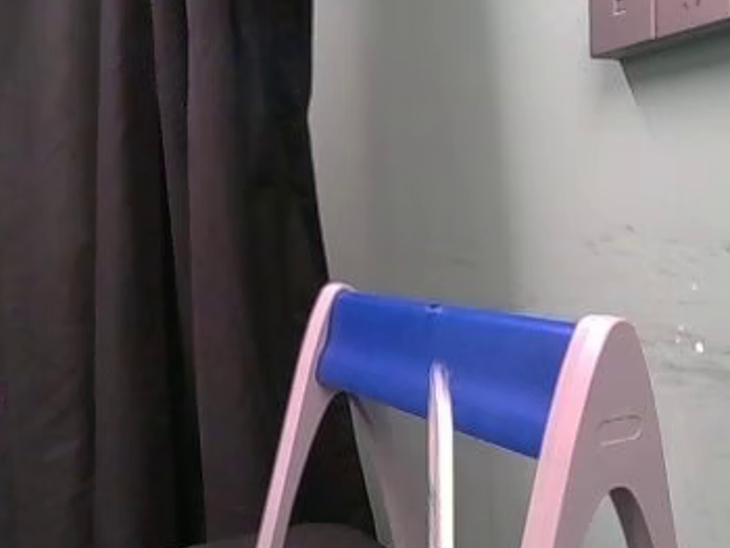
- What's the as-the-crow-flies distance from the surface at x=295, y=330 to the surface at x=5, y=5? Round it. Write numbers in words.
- Sixty-two centimetres
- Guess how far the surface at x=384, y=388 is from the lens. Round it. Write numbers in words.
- Fifty-three centimetres
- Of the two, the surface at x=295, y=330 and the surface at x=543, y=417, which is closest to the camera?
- The surface at x=543, y=417
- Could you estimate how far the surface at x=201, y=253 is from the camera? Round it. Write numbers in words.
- One hundred one centimetres
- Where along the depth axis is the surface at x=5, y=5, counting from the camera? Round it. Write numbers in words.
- One hundred twenty-one centimetres
